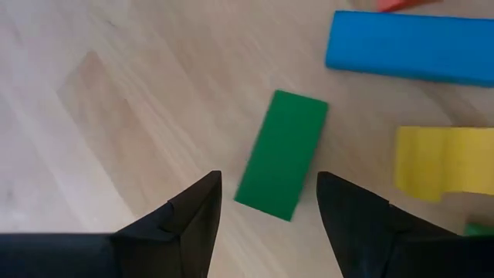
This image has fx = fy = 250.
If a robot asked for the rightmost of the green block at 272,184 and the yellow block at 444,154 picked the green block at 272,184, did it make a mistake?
yes

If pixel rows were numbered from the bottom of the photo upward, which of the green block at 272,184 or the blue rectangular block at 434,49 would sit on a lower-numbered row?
the green block

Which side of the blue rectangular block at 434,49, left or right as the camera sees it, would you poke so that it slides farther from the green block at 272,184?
left

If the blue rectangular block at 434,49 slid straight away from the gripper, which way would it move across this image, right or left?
right

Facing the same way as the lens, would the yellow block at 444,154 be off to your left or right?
right

